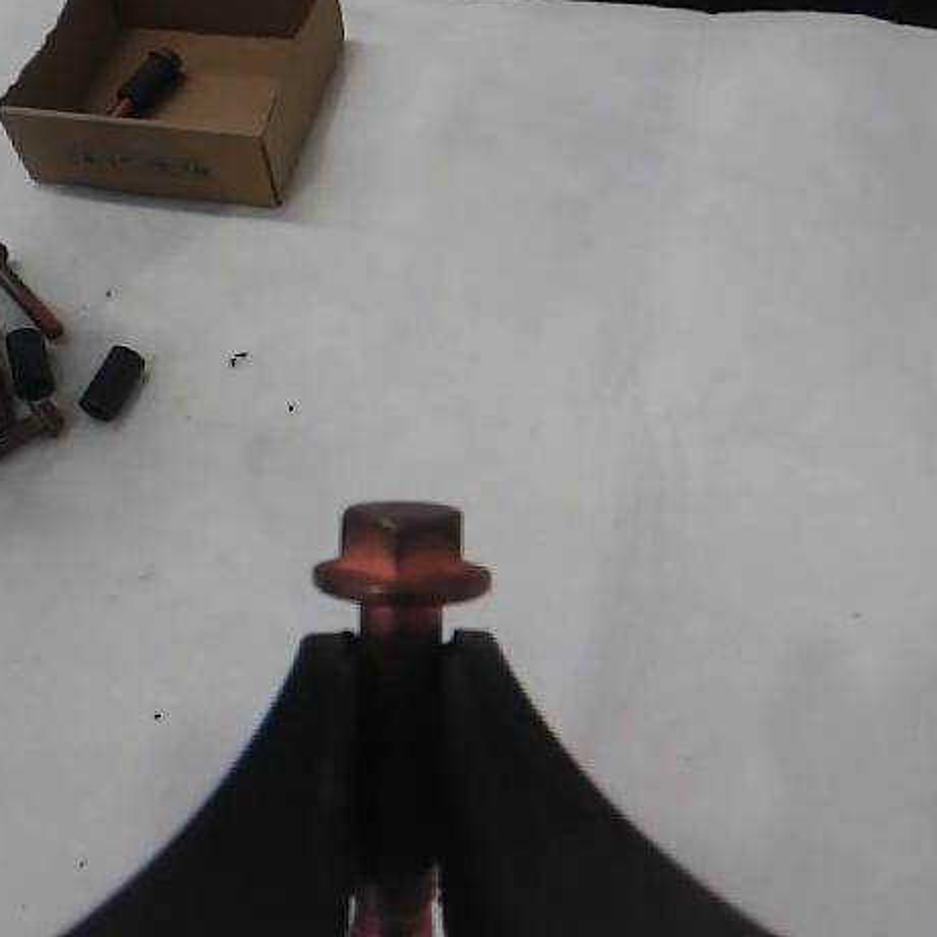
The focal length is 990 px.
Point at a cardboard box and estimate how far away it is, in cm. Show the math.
Position in the image: (139, 157)
Endpoints: (15, 83), (331, 83)
Apparent span = 331 - 15 = 316 px
Real span ~ 17.3 cm
Depth = focal length * real span / apparent span = 990 * 17.3 / 316 = 54.2 cm
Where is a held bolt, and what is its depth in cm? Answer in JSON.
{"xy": [400, 555], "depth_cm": 10.3}
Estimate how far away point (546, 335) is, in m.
0.479
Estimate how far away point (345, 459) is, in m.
0.450
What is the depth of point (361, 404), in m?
0.466
